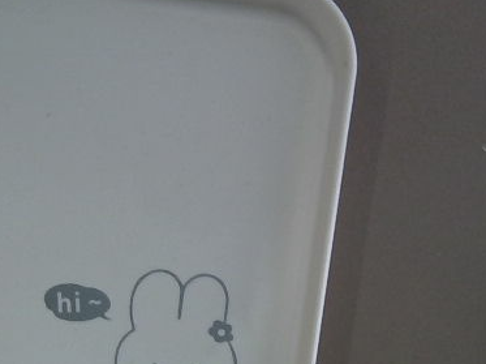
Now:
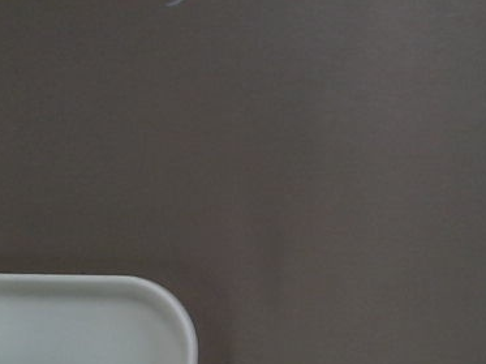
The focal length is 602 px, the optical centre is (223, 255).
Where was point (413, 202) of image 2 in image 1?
out of view
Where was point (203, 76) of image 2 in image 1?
out of view
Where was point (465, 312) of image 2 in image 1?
out of view
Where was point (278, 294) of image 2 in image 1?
[446, 26]
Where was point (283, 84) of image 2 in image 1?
out of view
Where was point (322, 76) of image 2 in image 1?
out of view
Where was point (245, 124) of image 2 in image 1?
out of view
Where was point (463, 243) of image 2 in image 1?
out of view
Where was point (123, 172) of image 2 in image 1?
out of view
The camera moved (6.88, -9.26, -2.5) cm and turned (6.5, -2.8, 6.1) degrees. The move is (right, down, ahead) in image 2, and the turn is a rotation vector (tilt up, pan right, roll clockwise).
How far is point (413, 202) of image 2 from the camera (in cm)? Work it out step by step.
Match in image 1: out of view, so can't triangulate
Depth by eye ≈ 27.3 cm
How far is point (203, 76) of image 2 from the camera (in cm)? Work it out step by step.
Match in image 1: out of view, so can't triangulate
Depth by eye ≈ 28.0 cm
